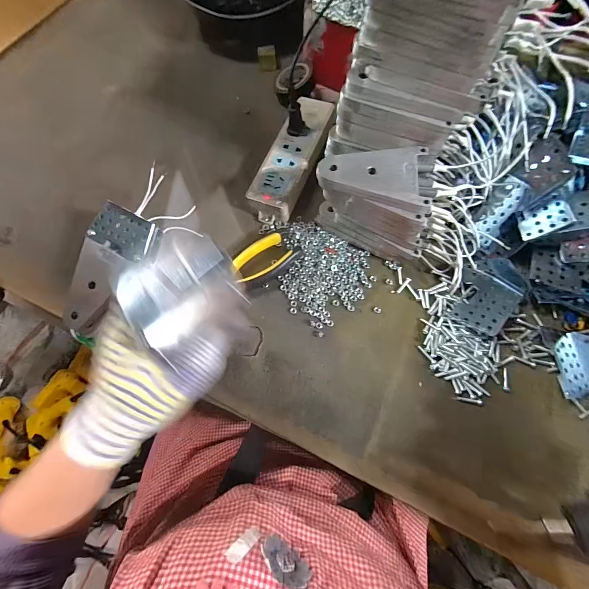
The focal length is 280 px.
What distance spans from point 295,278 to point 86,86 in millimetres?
433

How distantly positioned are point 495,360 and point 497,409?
4.8 centimetres

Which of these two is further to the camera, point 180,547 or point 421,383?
point 421,383

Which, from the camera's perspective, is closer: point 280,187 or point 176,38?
point 280,187

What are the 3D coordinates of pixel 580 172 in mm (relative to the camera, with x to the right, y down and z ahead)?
(296, -126, 294)

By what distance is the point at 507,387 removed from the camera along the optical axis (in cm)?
28.8

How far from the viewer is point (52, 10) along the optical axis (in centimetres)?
50.8

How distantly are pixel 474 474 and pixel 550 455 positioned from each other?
0.078 m

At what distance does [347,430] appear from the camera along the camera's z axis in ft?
0.921

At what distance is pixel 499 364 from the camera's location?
0.293 meters

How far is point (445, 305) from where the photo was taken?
31.4 centimetres

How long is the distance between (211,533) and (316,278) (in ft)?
0.805

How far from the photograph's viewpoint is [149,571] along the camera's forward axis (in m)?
0.179

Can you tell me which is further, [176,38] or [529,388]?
[176,38]

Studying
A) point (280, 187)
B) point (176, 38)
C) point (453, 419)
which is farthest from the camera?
point (176, 38)

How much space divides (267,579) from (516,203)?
39.4 cm

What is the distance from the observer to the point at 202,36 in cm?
50.6

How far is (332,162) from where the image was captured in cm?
26.9

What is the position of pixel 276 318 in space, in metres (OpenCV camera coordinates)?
(-0.020, 0.026, 0.318)

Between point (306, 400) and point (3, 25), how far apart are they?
74.2 centimetres

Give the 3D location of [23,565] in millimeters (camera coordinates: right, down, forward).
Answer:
(-189, 189, 198)

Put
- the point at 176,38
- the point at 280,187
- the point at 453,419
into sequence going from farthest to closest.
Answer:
the point at 176,38 → the point at 280,187 → the point at 453,419

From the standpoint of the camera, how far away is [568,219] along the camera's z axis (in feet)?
0.940
